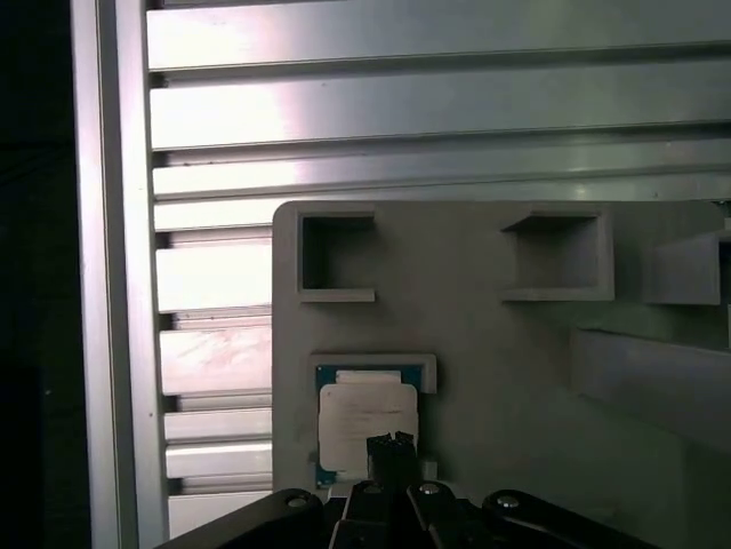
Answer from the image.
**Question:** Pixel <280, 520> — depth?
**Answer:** I'd estimate 9.7 centimetres.

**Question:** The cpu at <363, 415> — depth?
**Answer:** I'd estimate 19.7 centimetres.

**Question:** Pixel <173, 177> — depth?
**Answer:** I'd estimate 22.2 centimetres.

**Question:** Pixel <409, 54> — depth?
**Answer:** I'd estimate 22.4 centimetres.

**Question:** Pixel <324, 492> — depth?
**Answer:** I'd estimate 19.9 centimetres.

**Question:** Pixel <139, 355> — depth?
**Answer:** I'd estimate 21.9 centimetres.

